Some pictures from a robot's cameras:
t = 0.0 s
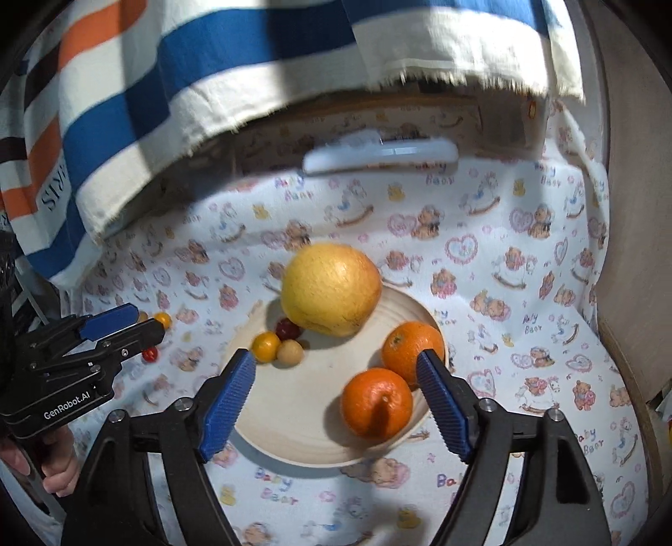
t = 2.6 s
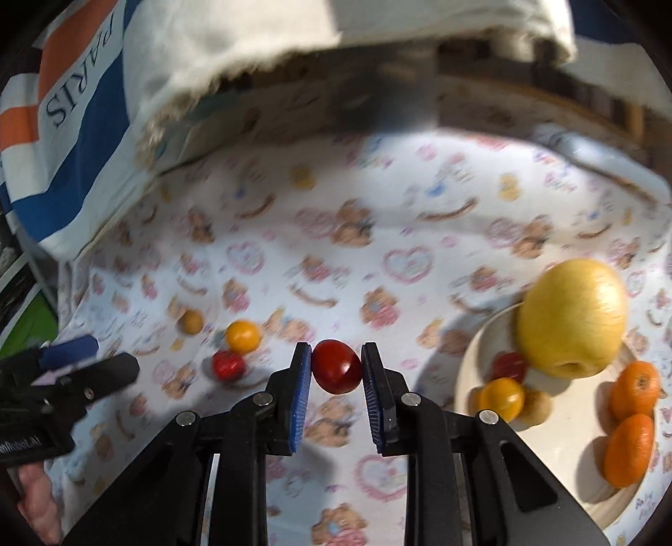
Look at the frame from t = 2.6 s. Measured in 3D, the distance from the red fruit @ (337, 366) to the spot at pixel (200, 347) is 160 millimetres.
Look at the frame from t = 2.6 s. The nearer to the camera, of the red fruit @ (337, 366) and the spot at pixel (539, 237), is the red fruit @ (337, 366).
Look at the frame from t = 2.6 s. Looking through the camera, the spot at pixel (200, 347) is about 209 millimetres away.
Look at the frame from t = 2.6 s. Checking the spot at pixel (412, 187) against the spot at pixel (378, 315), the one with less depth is the spot at pixel (412, 187).
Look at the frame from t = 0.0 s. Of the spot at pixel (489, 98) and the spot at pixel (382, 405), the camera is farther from the spot at pixel (489, 98).
